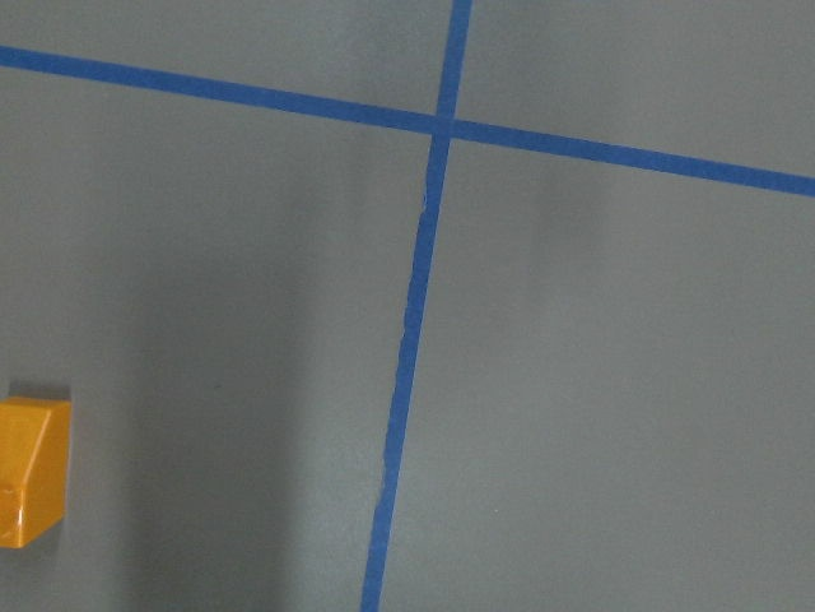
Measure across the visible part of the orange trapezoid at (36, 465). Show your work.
Real span: about 6.8 cm
Edges: (36, 398), (36, 538)
Span in the image = 538 - 398 = 140 px
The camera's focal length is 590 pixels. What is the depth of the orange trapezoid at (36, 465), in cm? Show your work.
Depth = focal length * real span / span in the image = 590 * 6.8 / 140 = 28.7 cm
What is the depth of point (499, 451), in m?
0.323
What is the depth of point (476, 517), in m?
0.324
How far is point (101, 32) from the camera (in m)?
0.301
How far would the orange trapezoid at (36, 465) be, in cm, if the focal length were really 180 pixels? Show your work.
Depth = focal length * real span / span in the image = 180 * 6.8 / 140 = 8.7 cm
